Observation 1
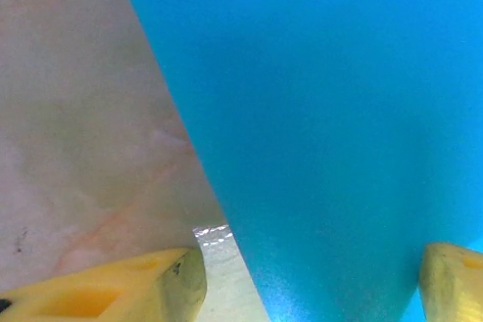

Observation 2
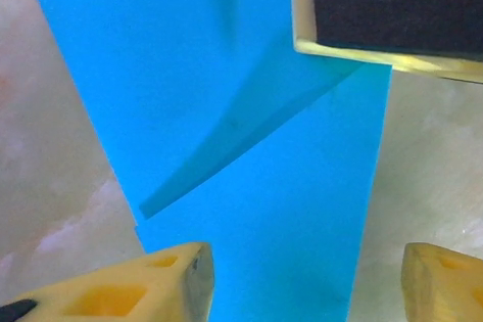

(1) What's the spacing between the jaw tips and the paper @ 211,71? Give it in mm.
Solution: 60 mm
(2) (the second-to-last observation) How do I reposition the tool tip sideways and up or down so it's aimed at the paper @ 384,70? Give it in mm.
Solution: right: 15 mm, up: 40 mm
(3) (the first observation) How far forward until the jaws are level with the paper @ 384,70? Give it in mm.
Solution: 7 mm
